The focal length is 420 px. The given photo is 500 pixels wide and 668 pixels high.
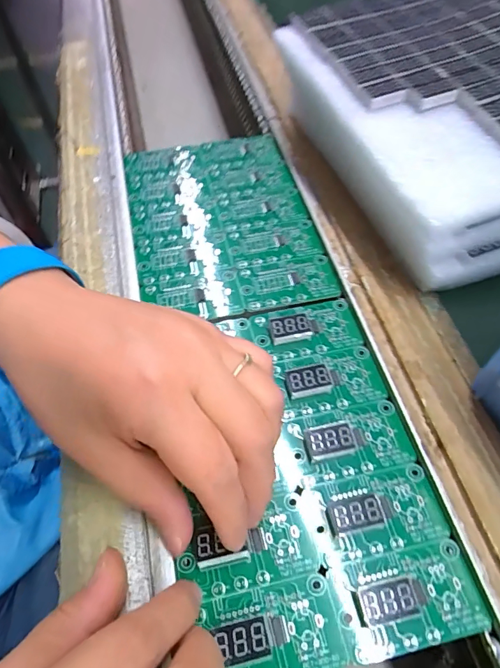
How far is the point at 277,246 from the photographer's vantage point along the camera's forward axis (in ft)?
0.968

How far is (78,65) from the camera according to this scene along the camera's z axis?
44.8 cm

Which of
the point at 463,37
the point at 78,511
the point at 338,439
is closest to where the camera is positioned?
the point at 78,511

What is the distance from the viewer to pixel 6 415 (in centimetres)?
35.5

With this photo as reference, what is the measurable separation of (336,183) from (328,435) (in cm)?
19.5

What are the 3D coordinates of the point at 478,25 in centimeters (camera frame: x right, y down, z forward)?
(14.4, -19.1, 29.1)

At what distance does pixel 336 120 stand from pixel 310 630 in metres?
0.286

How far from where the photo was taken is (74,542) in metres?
0.170

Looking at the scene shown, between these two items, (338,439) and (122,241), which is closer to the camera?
(338,439)

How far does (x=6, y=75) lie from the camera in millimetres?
1311

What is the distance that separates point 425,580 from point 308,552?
2.01 inches

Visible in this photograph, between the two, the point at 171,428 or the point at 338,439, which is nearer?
the point at 171,428

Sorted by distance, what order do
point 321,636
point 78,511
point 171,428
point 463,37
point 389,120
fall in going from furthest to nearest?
point 463,37
point 389,120
point 78,511
point 321,636
point 171,428

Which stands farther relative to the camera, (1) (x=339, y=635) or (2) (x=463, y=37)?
(2) (x=463, y=37)

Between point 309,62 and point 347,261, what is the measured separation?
0.138 meters

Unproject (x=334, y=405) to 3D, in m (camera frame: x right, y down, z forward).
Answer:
(0.045, 0.039, 0.220)

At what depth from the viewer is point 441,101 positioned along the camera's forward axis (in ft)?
0.839

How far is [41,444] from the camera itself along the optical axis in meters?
0.387

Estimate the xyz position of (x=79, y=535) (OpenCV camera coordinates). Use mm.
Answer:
(-74, 88, 171)

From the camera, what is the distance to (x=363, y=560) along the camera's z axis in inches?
6.84

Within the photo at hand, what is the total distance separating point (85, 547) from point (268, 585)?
0.265 feet

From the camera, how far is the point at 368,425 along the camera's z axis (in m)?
0.213

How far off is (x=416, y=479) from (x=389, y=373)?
5.9cm
